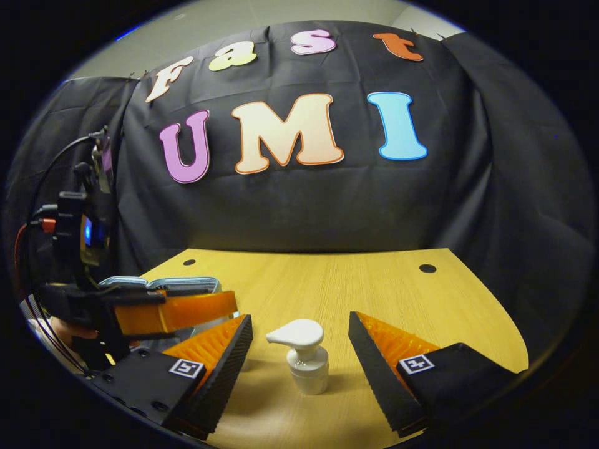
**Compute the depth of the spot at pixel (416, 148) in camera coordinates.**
54.0 cm or so.

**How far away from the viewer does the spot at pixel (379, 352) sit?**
About 8.1 cm from the camera.

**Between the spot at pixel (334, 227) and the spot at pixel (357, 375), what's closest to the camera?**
The spot at pixel (357, 375) is closer to the camera.

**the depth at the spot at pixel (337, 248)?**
70.9 cm.

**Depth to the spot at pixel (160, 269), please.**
It's about 67.4 cm away.

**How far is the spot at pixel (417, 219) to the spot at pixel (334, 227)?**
Estimated: 30.9 cm.

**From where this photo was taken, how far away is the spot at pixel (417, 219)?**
I'd say 61.7 cm.

